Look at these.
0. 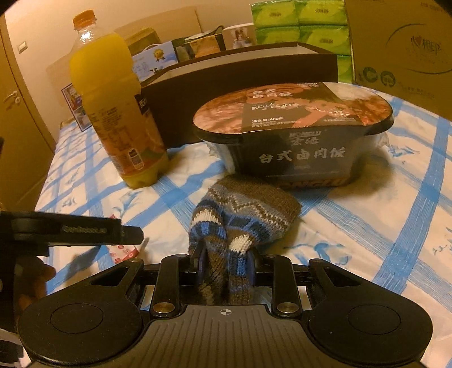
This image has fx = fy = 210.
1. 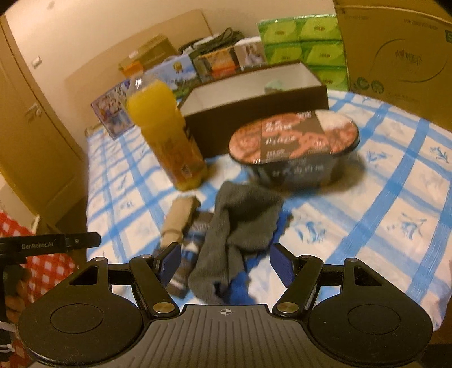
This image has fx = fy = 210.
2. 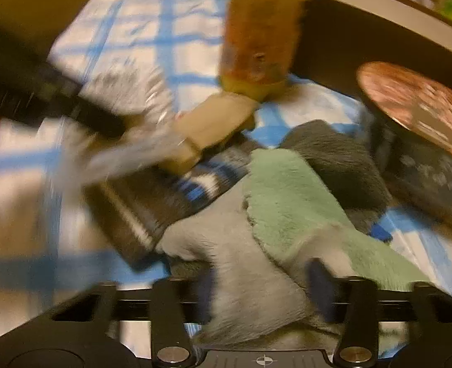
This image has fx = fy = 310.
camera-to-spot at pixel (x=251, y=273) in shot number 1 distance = 11 inches
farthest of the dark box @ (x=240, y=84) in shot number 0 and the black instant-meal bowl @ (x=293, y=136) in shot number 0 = The dark box
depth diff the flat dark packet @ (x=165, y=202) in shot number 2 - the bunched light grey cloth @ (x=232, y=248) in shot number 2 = 2 inches
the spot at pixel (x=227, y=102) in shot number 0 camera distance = 9 inches
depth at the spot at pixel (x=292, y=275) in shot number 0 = 3 inches
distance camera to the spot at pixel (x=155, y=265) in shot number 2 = 8 inches
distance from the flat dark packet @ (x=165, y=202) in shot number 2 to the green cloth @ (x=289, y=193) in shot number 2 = 4 inches
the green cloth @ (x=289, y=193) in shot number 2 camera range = 7 inches
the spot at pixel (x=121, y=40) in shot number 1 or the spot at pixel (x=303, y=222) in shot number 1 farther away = The spot at pixel (x=121, y=40) in shot number 1
